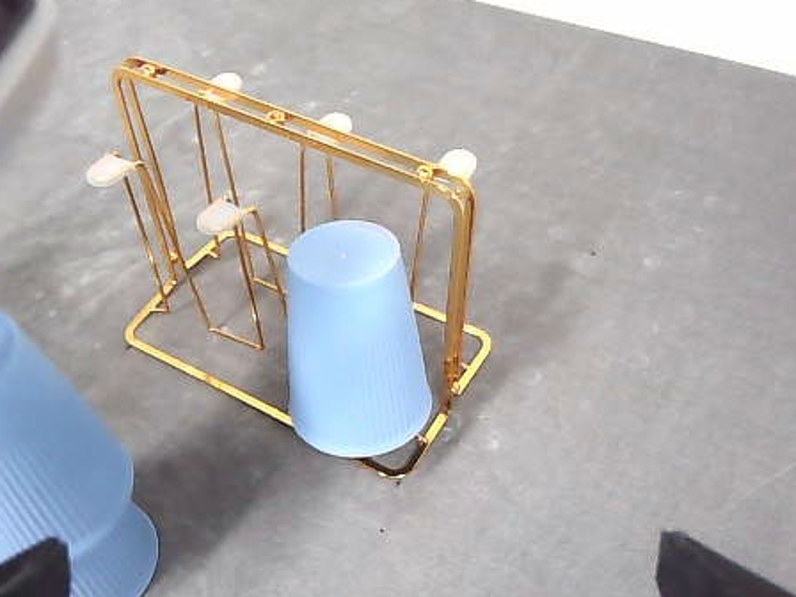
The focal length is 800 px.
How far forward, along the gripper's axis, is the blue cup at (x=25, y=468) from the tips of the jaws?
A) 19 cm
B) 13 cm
A
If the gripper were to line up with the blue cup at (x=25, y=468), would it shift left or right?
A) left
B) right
A
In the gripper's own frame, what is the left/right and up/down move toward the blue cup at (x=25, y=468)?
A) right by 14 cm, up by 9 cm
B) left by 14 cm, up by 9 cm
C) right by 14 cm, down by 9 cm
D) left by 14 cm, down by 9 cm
D
